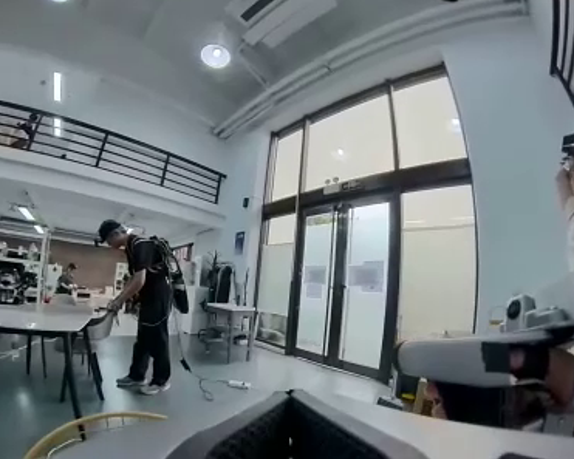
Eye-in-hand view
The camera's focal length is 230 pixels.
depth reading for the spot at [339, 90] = 12 feet
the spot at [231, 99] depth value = 17 feet
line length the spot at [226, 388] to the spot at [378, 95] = 15 feet
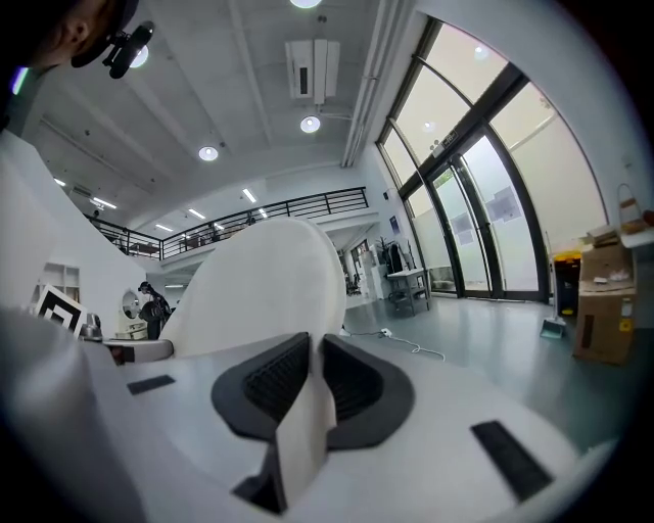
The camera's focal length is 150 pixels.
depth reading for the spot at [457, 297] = 7 feet
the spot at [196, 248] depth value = 12 feet
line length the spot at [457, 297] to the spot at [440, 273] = 2 feet
